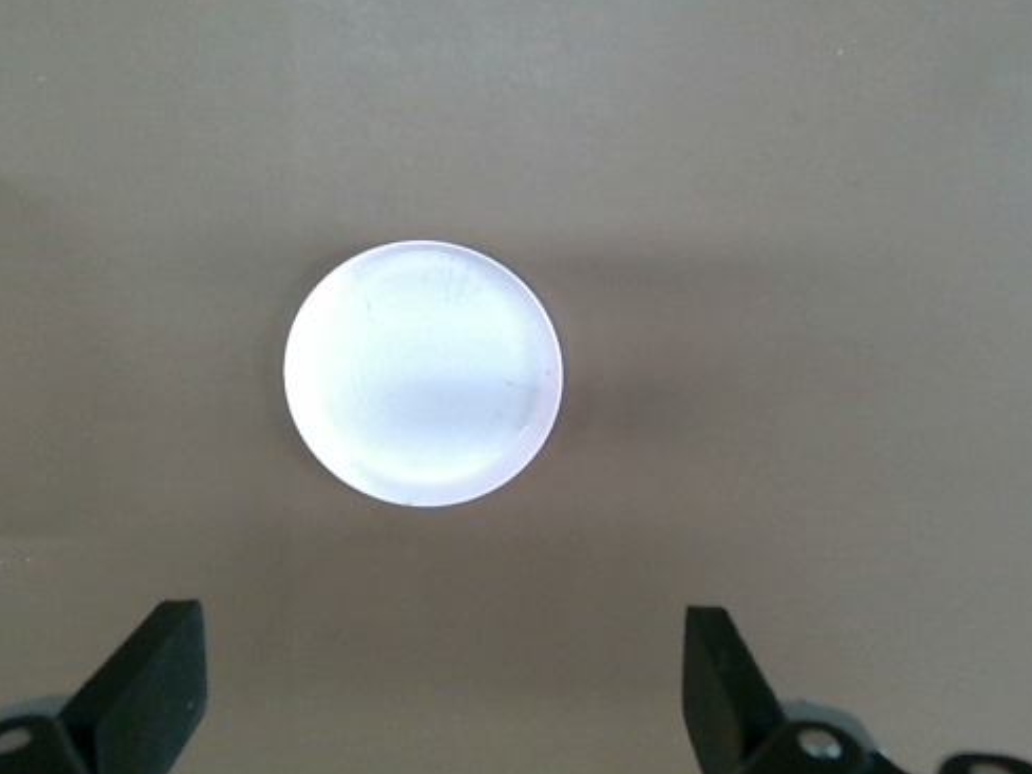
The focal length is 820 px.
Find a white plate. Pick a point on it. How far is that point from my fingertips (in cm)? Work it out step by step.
Where the fingertips would meet: at (453, 625), depth ≈ 16.4 cm
White plate: at (425, 361), depth ≈ 55.8 cm
Forward = object depth - fingertip depth = 55.8 - 16.4 = 39.4 cm
Right of the fingertips ≈ -4.5 cm
Down from the fingertips ≈ -3.7 cm
Distance = √(forward² + right² + down²) = √(39.4² + (-4.5)² + (-3.7)²) = 39.8 cm
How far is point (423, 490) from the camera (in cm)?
56.9
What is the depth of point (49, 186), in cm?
52.9
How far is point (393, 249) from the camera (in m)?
0.53
